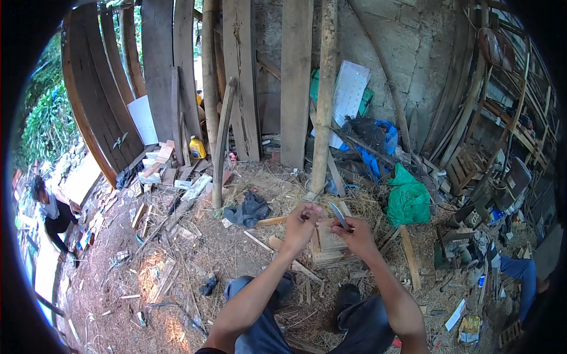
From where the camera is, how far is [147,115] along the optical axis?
128.2 centimetres

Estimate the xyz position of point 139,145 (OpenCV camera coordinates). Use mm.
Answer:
(-1560, -382, 1377)

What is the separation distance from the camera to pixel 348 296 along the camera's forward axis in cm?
68.5

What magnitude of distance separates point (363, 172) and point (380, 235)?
0.43 m

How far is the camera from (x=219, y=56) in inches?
42.08

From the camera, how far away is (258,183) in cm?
119.7

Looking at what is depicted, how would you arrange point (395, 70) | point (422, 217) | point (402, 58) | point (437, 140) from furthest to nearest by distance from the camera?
point (437, 140) → point (395, 70) → point (402, 58) → point (422, 217)

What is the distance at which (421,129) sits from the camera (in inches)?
49.59

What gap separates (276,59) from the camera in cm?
120.8

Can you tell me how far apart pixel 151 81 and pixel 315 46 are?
137.4 cm

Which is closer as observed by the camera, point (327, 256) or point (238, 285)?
point (238, 285)

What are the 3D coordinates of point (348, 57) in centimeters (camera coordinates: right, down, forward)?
(43.1, -92.3, 106.5)

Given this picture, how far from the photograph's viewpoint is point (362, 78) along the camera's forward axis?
3.626 ft

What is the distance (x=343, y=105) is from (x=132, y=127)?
78.17 inches

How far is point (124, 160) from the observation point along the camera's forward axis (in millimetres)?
1187

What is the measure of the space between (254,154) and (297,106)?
475 mm

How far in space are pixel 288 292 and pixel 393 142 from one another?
48.27 inches

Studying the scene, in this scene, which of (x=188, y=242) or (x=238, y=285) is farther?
(x=188, y=242)

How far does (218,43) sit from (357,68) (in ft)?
3.53

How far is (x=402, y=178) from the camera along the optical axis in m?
0.93

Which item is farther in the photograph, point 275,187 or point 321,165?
point 275,187

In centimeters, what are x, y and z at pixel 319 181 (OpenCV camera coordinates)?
(16.5, -0.6, 103.6)

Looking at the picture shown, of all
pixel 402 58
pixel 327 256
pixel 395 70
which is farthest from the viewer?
pixel 395 70
